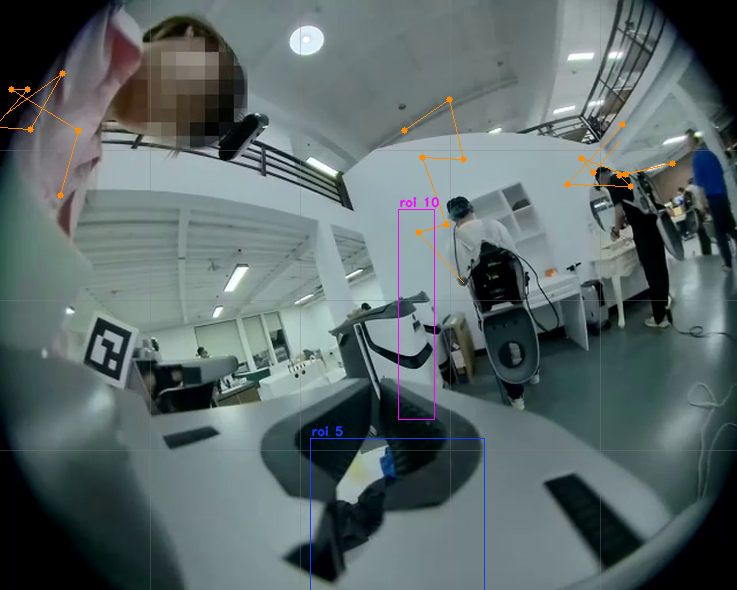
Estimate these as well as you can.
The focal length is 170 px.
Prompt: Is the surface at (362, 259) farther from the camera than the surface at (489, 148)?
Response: yes

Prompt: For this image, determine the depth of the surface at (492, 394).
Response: 1.2 m

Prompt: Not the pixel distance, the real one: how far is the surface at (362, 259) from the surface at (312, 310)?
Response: 3.3 m

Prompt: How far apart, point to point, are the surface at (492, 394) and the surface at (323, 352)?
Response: 6.3 m

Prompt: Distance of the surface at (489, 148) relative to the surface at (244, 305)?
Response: 6.7 m

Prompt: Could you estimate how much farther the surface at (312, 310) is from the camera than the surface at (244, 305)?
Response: 2.0 m

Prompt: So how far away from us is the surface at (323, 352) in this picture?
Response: 6.6 m

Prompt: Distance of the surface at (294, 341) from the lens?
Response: 5.9 m

